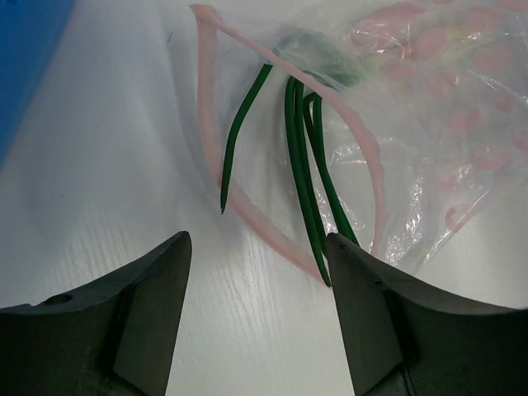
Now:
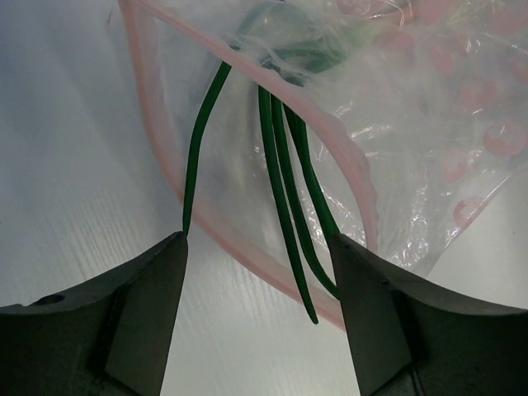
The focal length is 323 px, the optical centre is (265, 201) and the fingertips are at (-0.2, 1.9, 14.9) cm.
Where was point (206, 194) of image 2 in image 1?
[238, 182]
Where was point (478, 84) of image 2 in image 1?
[466, 111]
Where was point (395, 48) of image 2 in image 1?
[398, 76]
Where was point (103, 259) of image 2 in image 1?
[147, 246]
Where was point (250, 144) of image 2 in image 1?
[274, 146]
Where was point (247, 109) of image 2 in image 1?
[273, 117]
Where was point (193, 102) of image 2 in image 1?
[233, 106]
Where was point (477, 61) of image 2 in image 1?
[464, 92]
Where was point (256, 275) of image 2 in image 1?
[279, 255]
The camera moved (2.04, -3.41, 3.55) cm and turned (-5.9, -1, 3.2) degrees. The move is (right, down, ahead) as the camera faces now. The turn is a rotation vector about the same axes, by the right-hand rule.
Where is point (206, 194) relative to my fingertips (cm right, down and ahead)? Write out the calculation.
Same point in image 1: (238, 182)
Lens distortion: small
With the camera's turn undone = (238, 182) rotated by (5.9, 1, -3.2) degrees = (241, 150)
Parallax in y = 150 - 194 = -44 px
Pixels from centre = 150 - 201 = -51 px
Depth = (focal length · move down - pixels from centre · move ahead) / parallax = (323 · (-3.41) - (-51) · 3.55) / (-44) = (-1101.43 - (-181.05)) / (-44) = -920.38 / (-44) = 20.9 cm
Right of the camera = (x - centre x) · depth / focal length = (206 - 265) · 20.9 / 323 = -3.8 cm
Down from the camera = (y - centre y) · depth / focal length = (194 - 201) · 20.9 / 323 = -0.5 cm
From the fingertips = (right, down, depth) - fingertips = (-3.8, -0.5, 20.9) - (-0.2, 1.9, 14.9) = (-3.6, -2.4, 6.0) cm
Is that point where the fingertips would close? no
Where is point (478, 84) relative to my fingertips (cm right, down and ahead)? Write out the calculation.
Same point in image 1: (466, 111)
Lens distortion: small
With the camera's turn undone = (466, 111) rotated by (5.9, 1, -3.2) degrees = (475, 61)
Parallax in y = 61 - 84 = -23 px
Pixels from centre = 61 - 201 = -140 px
Depth = (focal length · move down - pixels from centre · move ahead) / parallax = (323 · (-3.41) - (-140) · 3.55) / (-23) = (-1101.43 - (-497)) / (-23) = -604.43 / (-23) = 26.3 cm
Right of the camera ≈ 17.7 cm
Down from the camera ≈ -9.6 cm
From the fingertips = (right, down, depth) - fingertips = (17.7, -9.6, 26.3) - (-0.2, 1.9, 14.9) = (17.9, -11.5, 11.4) cm
Is that point where the fingertips would close? no
